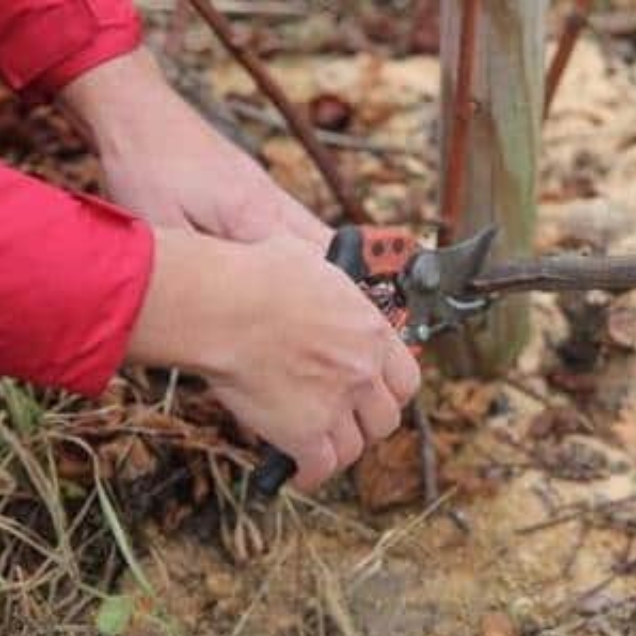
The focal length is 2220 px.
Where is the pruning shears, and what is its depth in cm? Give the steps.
Pixel: (398, 297)
Edge pixels: (252, 485), (489, 227)
Apparent span = √((489 − 252)² + (485 − 227)²) = 350 px
True span ≈ 18.7 cm
Depth = focal length × true span ÷ apparent span = 2220 × 18.7 ÷ 350 = 118.6 cm
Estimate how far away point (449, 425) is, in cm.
134.1
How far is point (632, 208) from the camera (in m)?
1.514
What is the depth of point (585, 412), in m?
1.366
